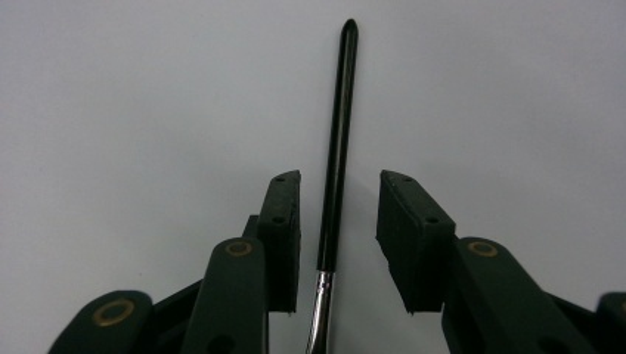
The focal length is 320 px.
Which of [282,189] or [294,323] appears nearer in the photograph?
[282,189]

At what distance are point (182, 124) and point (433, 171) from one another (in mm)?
105

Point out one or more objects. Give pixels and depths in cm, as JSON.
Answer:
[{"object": "black brush", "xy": [335, 155], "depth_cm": 12.7}]

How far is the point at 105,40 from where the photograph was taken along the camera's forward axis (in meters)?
0.137

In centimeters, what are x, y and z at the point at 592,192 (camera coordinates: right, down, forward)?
(11.2, 0.6, 12.6)

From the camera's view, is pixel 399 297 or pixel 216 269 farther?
pixel 399 297

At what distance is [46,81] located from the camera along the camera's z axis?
13.7 centimetres

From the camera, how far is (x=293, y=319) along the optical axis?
0.126 meters

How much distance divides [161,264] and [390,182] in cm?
9.7

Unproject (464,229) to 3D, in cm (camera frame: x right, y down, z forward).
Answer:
(6.1, 2.0, 12.7)

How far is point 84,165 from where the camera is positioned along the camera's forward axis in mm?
133

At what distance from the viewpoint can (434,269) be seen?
7.4 centimetres

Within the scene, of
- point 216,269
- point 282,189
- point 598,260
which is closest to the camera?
point 216,269

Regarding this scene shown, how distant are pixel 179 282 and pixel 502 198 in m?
0.134

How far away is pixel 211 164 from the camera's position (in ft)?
0.433

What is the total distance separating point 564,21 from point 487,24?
0.102 ft

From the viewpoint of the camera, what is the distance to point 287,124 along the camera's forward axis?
132 millimetres

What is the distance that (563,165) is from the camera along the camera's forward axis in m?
0.127
